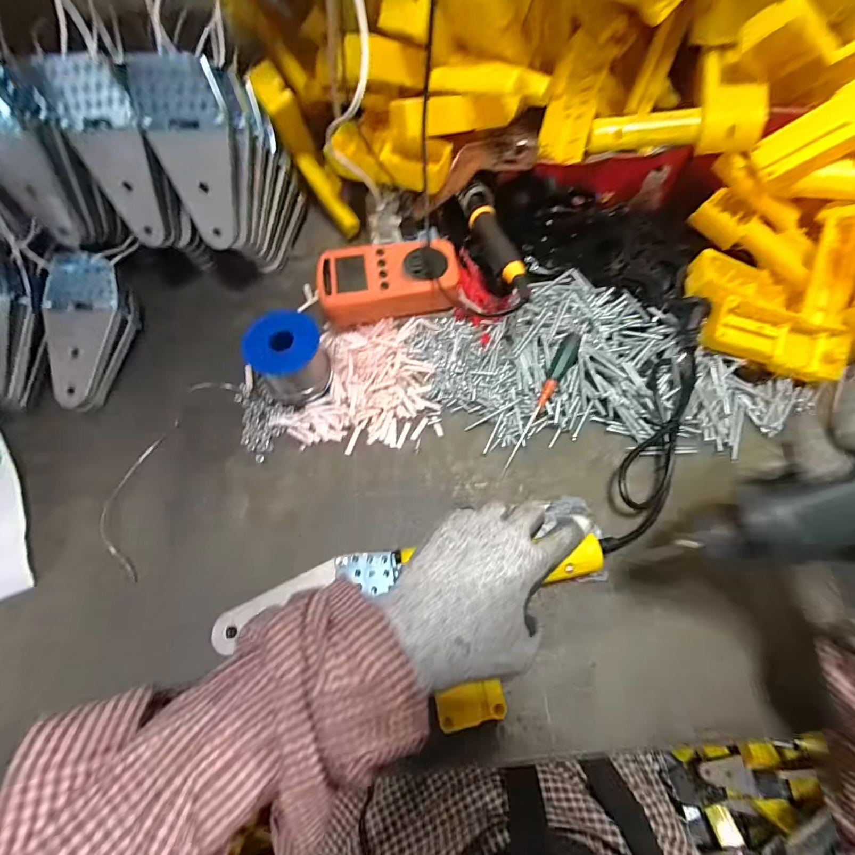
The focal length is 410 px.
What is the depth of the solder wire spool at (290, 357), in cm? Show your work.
Opposite edges: (285, 309), (285, 404)
Actual span parallel to the image plane: about 8.7 cm
Span in the image = 404 - 309 = 95 px
Distance from the camera = focal length * actual span / span in the image = 410 * 8.7 / 95 = 37.5 cm
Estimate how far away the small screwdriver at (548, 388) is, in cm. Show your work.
Opposite edges: (574, 332), (505, 469)
Actual span parallel to the image plane: about 13.9 cm
Span in the image = sqrt((574 - 505)^2 + (469 - 332)^2) = 153 px
Distance from the camera = focal length * actual span / span in the image = 410 * 13.9 / 153 = 37.2 cm
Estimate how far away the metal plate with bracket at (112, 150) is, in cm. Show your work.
Opposite edges: (65, 53), (161, 248)
Actual span parallel to the image plane: about 18.8 cm
Span in the image = sqrt((161 - 65)^2 + (248 - 53)^2) = 217 px
Distance from the camera = focal length * actual span / span in the image = 410 * 18.8 / 217 = 35.5 cm
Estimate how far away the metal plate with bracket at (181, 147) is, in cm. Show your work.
Opposite edges: (160, 52), (230, 248)
Actual span parallel to the image plane: about 17.8 cm
Span in the image = sqrt((230 - 160)^2 + (248 - 52)^2) = 208 px
Distance from the camera = focal length * actual span / span in the image = 410 * 17.8 / 208 = 35.1 cm
